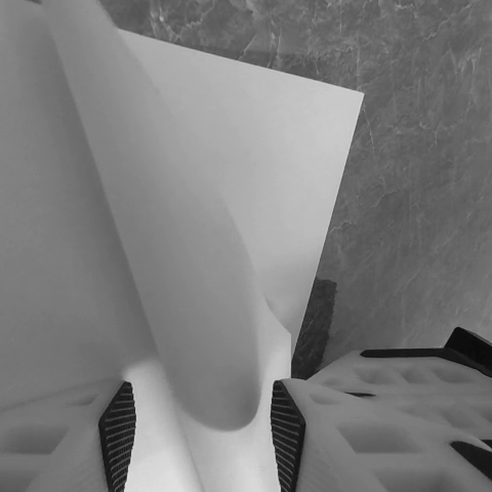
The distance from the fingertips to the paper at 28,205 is 57 mm.
